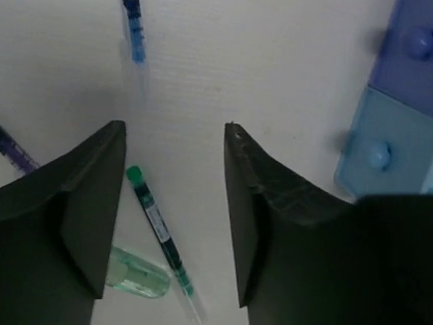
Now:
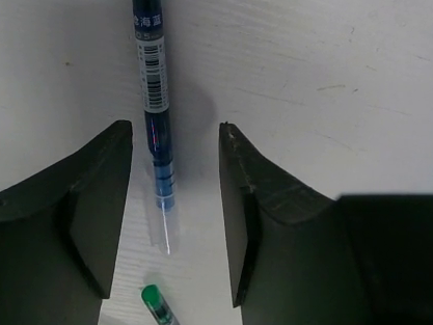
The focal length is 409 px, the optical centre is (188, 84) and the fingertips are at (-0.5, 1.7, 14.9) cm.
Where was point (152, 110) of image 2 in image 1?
out of view
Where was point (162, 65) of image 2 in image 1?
out of view
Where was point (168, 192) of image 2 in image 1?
[140, 43]
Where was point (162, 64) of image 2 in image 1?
out of view
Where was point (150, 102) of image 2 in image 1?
out of view
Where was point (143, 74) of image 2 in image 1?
out of view
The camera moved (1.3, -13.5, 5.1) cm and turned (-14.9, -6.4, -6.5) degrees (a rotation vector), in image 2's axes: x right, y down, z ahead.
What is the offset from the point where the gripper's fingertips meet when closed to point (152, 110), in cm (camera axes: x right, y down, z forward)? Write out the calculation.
Match in image 1: out of view, so can't triangulate
Depth by eye ≈ 15.5 cm
Right of the camera = (x − centre x) × depth ÷ focal length = (152 − 188) × 15.5 ÷ 409 = -1.4 cm
Down from the camera = (y − centre y) × depth ÷ focal length = (110 − 84) × 15.5 ÷ 409 = 1.0 cm
From the fingertips = (right, down, depth) − fingertips = (-1.4, 1.0, 15.5) − (-0.5, 1.7, 14.9) = (-0.9, -0.7, 0.6) cm
Would the fingertips close on that exact spot? maybe
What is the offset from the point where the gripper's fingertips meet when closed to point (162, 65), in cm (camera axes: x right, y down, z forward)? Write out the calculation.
Match in image 1: out of view, so can't triangulate
Depth by eye ≈ 14.7 cm
Right of the camera = (x − centre x) × depth ÷ focal length = (162 − 188) × 14.7 ÷ 409 = -0.9 cm
Down from the camera = (y − centre y) × depth ÷ focal length = (65 − 84) × 14.7 ÷ 409 = -0.7 cm
From the fingertips = (right, down, depth) − fingertips = (-0.9, -0.7, 14.7) − (-0.5, 1.7, 14.9) = (-0.4, -2.4, -0.2) cm
Would the fingertips close on that exact spot? no
